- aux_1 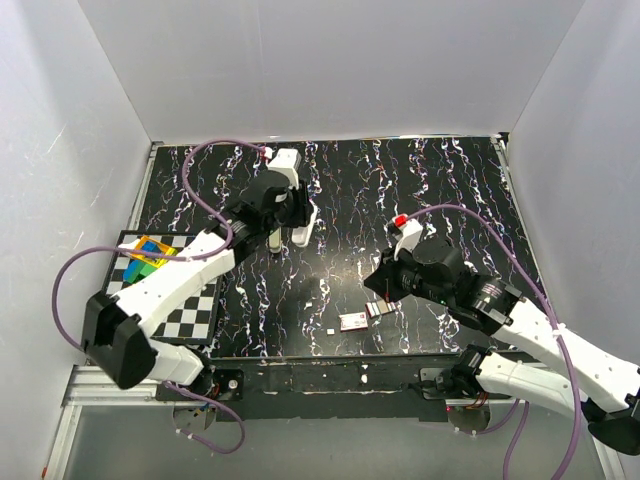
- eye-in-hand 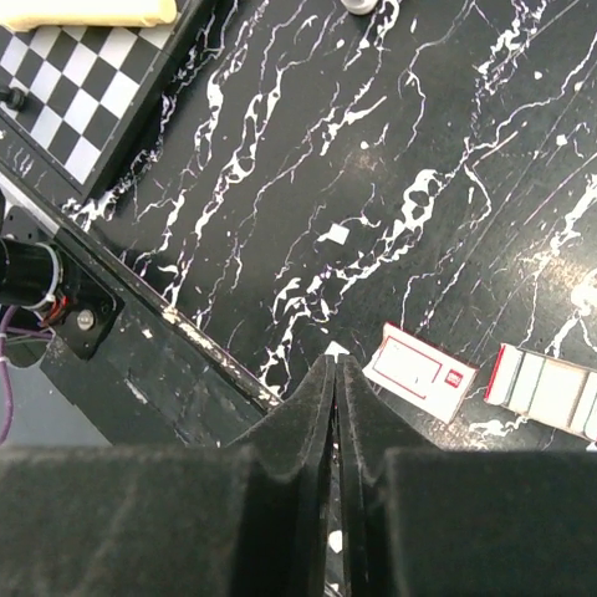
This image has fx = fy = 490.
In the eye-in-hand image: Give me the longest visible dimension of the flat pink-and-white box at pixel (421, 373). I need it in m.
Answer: Somewhere around 0.064 metres.
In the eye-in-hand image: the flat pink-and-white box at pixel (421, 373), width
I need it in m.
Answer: Approximately 0.038 metres.
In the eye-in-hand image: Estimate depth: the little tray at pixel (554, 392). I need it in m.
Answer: 0.294 metres.
